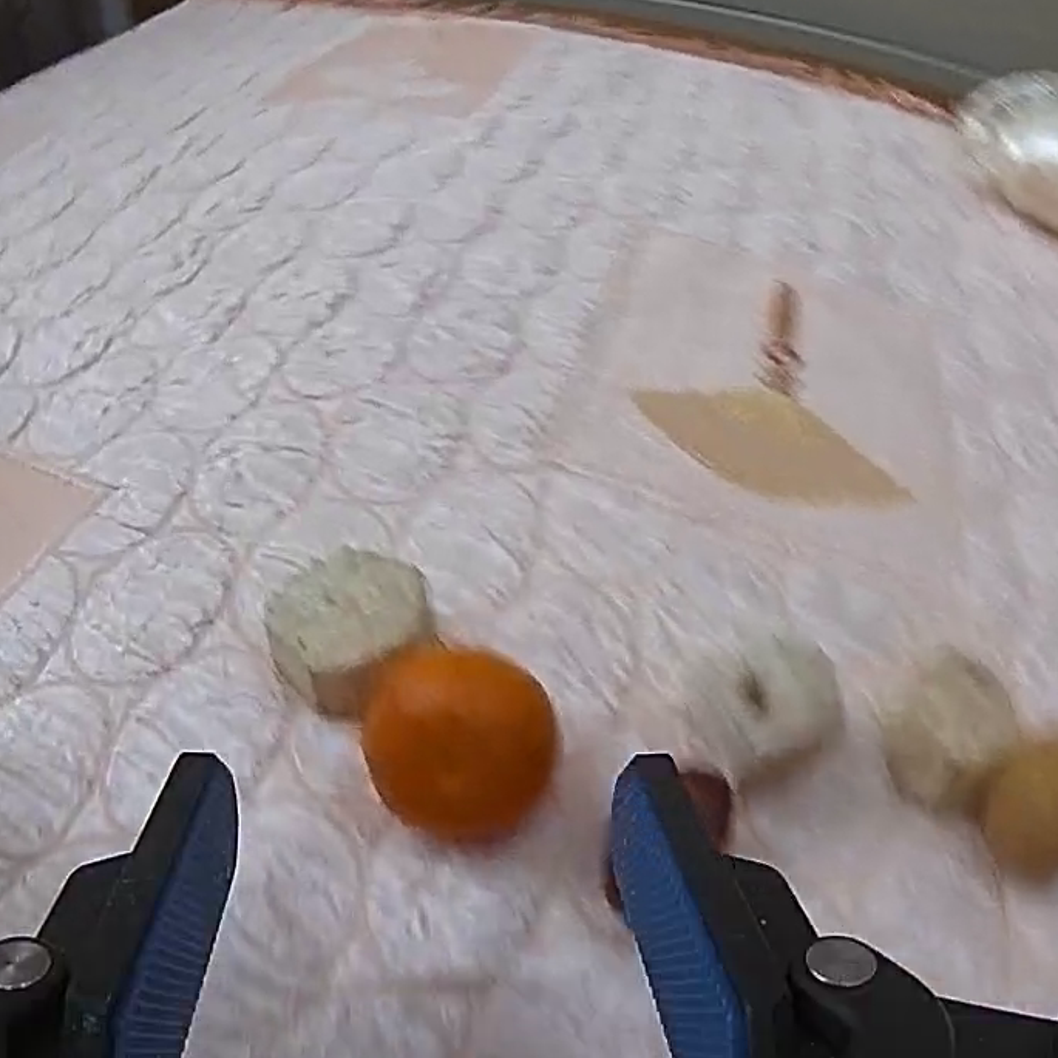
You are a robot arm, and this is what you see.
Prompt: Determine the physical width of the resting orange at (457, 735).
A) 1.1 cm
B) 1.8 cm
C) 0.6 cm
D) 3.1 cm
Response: D)

